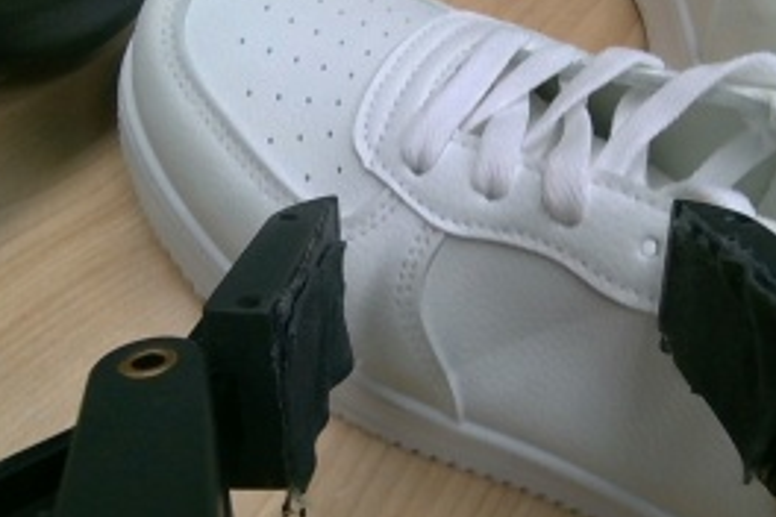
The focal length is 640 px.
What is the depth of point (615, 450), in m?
0.137
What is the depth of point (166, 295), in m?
0.175
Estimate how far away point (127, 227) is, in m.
0.181
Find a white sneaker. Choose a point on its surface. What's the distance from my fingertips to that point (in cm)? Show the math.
Where the fingertips would meet: pixel (498, 249), depth: about 11.2 cm
White sneaker: pixel (313, 83), depth: about 14.7 cm
Forward = object depth - fingertip depth = 14.7 - 11.2 = 3.5 cm
Right of the fingertips: about -3.9 cm
Down from the fingertips: about -3.8 cm
Distance = sqrt(forward^2 + right^2 + down^2) = sqrt(3.5^2 + (-3.9)^2 + (-3.8)^2) = 6.5 cm
